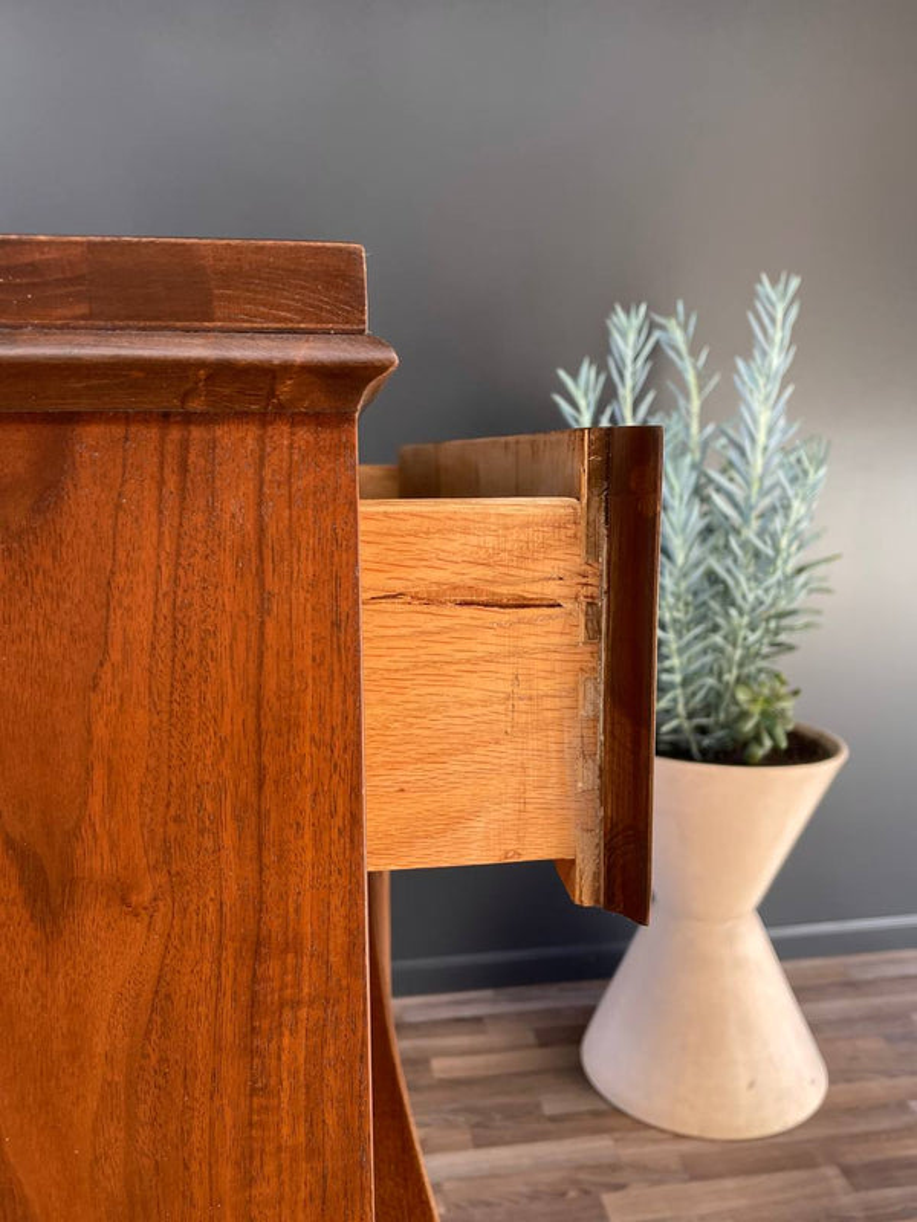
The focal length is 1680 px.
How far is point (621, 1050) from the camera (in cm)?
217.0
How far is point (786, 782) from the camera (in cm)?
206.4
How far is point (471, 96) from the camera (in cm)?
229.1
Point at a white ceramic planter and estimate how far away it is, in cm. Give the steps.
Pixel: (714, 961)
Edge pixels: (693, 1135), (738, 769)
Apparent size = sqrt((738 - 693)**2 + (1135 - 769)**2) = 369 px
Real size ~ 46.7 cm
Distance = focal length * real size / apparent size = 1680 * 46.7 / 369 = 212.6 cm
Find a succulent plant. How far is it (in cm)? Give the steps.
Pixel: (720, 521)
Edge pixels: (683, 306), (748, 759)
Apparent size = sqrt((748 - 683)**2 + (759 - 306)**2) = 458 px
Real size ~ 58.9 cm
Distance = focal length * real size / apparent size = 1680 * 58.9 / 458 = 216.1 cm
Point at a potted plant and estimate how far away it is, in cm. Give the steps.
Pixel: (720, 733)
Edge pixels: (714, 1137), (763, 281)
Apparent size = sqrt((763 - 714)**2 + (1137 - 281)**2) = 857 px
Real size ~ 109.2 cm
Distance = focal length * real size / apparent size = 1680 * 109.2 / 857 = 214.1 cm
